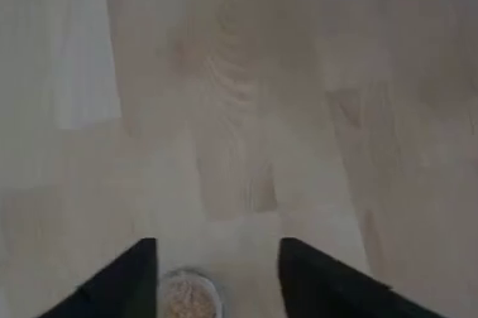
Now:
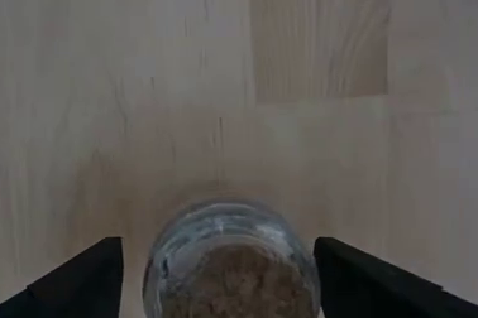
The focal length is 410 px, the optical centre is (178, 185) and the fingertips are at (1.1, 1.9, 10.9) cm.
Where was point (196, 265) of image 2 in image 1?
[171, 294]
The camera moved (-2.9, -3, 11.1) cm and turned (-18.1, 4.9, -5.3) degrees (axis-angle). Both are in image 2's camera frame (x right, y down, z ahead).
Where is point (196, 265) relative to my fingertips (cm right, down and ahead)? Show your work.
Same point in image 1: (171, 294)
Lens distortion: small
Corrected for the turn = (171, 294) rotated by (18.1, -4.9, 5.3) degrees = (132, 160)
Shift in y = 160 − 265 = -105 px
Pixels from centre = 160 − 185 = -25 px
Depth = (focal length × move down − pixels from centre × move ahead) ÷ shift = (410 × (-3) − (-25) × 11.1) ÷ (-105) = (-1230 − (-277.5)) ÷ (-105) = -952.5 ÷ (-105) = 9.1 cm
Right of the camera = (x − centre x) × depth ÷ focal length = (196 − 178) × 9.1 ÷ 410 = 0.4 cm
Down from the camera = (y − centre y) × depth ÷ focal length = (265 − 185) × 9.1 ÷ 410 = 1.8 cm
Offset = (right, down, depth) − fingertips = (0.4, 1.8, 9.1) − (1.1, 1.9, 10.9) = (-0.7, -0.1, -1.8) cm
Would closing now pinch that exact spot? yes
